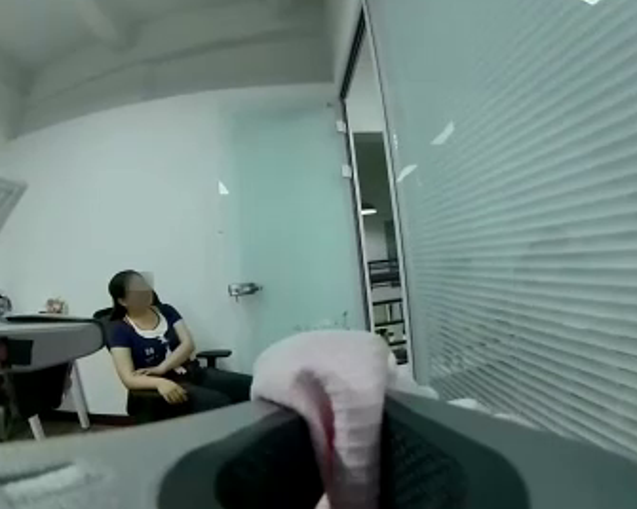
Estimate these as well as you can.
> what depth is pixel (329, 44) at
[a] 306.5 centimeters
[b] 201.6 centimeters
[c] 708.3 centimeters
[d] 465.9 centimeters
b
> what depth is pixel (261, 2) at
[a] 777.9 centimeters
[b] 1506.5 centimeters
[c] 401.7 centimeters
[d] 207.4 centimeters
d
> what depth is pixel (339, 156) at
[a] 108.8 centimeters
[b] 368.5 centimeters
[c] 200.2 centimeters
c
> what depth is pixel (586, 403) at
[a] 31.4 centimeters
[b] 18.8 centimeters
a
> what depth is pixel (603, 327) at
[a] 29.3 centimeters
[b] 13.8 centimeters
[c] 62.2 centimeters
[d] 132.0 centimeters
a
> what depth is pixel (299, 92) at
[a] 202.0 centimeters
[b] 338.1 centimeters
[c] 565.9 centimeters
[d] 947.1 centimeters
a
